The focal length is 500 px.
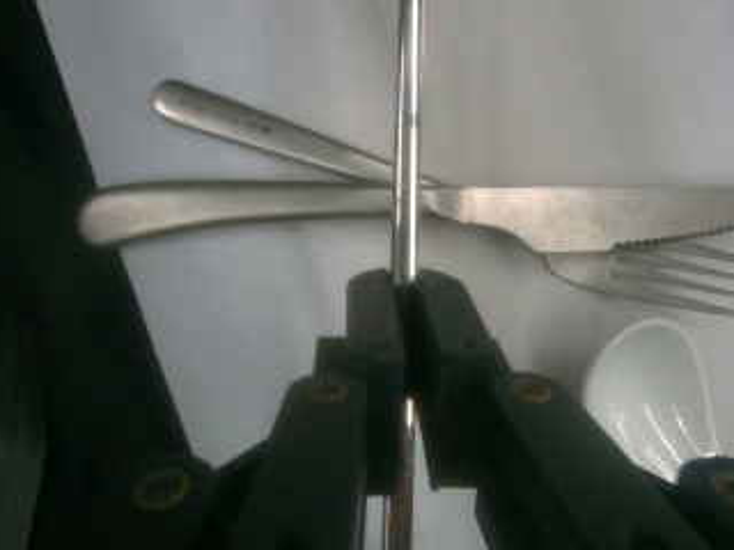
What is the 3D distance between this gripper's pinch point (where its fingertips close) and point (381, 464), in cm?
4.2

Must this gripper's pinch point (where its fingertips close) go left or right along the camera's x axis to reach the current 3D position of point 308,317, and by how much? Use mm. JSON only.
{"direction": "left", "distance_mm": 25}

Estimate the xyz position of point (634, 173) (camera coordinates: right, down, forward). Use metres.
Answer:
(0.091, -0.035, 0.172)

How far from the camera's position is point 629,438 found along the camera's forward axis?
158 millimetres

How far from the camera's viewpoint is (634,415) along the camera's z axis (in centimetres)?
15.8

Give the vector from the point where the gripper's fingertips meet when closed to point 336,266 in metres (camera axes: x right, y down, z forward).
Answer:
(-0.016, -0.011, 0.047)

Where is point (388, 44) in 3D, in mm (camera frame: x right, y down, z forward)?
(7, -75, 162)

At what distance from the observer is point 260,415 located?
6.15 inches

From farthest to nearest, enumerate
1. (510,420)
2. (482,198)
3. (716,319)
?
(716,319) → (482,198) → (510,420)

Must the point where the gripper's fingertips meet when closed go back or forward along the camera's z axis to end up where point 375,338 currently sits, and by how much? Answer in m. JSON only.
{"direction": "back", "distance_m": 0.035}

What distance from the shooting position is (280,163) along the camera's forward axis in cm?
15.7

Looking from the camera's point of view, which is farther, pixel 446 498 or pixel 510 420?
pixel 446 498

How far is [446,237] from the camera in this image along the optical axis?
164 mm

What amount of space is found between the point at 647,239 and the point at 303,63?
0.12 m

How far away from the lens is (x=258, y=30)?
0.16 meters

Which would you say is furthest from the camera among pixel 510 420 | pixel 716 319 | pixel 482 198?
pixel 716 319

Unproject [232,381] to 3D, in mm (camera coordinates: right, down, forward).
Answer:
(-42, 34, 155)

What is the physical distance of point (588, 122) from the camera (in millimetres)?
170

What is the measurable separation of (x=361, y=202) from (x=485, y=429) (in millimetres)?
92

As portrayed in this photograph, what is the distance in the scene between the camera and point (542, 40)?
0.17 meters

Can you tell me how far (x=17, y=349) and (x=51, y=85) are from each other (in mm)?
107

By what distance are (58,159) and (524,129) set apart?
0.17 meters

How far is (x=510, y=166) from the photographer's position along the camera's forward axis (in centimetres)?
16.7

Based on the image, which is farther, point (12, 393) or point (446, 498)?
point (12, 393)

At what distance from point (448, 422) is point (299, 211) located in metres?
0.09

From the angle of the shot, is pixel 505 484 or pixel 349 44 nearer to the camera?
pixel 505 484
